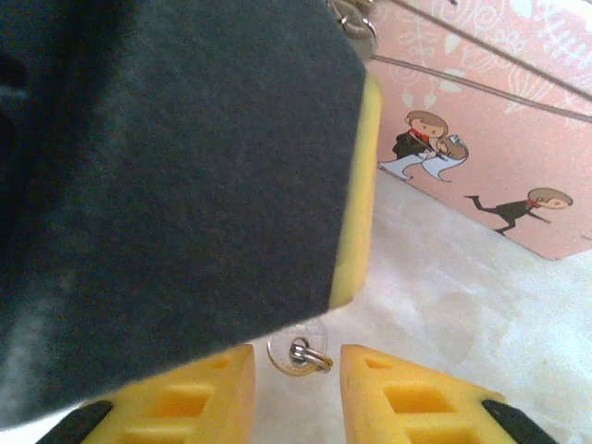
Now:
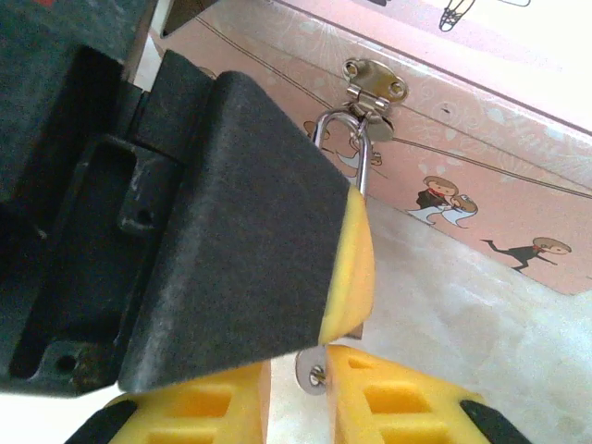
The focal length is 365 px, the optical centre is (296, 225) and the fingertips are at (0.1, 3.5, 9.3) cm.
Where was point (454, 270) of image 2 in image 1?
[432, 240]
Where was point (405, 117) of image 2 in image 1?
[393, 20]
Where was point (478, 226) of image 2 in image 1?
[465, 177]
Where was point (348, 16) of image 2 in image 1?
out of view
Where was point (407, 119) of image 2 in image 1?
[396, 23]
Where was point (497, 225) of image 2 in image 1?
[488, 174]
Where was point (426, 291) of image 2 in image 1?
[400, 266]
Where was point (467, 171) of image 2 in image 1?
[464, 100]
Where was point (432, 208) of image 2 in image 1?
[411, 157]
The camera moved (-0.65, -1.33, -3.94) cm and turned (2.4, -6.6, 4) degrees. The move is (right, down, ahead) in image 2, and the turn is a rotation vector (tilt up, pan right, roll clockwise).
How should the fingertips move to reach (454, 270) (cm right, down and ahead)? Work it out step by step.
In image 1: (432, 240)
Lens distortion: small
With the camera's turn undone = (432, 240) rotated by (-2.4, 6.6, -4) degrees = (484, 245)
Shift in x = 484 - 454 = 30 px
Pixels from centre = 484 - 296 = 188 px
Depth = (focal length * move right - pixels from centre * move ahead) / shift = (365 * (-0.65) - 188 * (-3.94)) / 30 = (-237.25 - (-740.72)) / 30 = 503.47 / 30 = 16.8 cm
Right of the camera = (x - centre x) * depth / focal length = (454 - 296) * 16.8 / 365 = 7.3 cm
Down from the camera = (y - centre y) * depth / focal length = (270 - 225) * 16.8 / 365 = 2.1 cm
Offset = (right, down, depth) - fingertips = (7.3, 2.1, 16.8) - (0.1, 3.5, 9.3) = (7.2, -1.4, 7.5) cm
Between the fingers? no
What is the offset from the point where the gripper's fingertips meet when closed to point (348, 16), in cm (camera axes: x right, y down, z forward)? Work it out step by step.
In image 1: out of view, so can't triangulate
Depth by eye: about 11.5 cm
Right of the camera = (x - centre x) * depth / focal length = (348 - 296) * 11.5 / 365 = 1.6 cm
Down from the camera = (y - centre y) * depth / focal length = (16 - 225) * 11.5 / 365 = -6.6 cm
Offset = (right, down, depth) - fingertips = (1.6, -6.6, 11.5) - (0.1, 3.5, 9.3) = (1.5, -10.1, 2.2) cm
Between the fingers? no
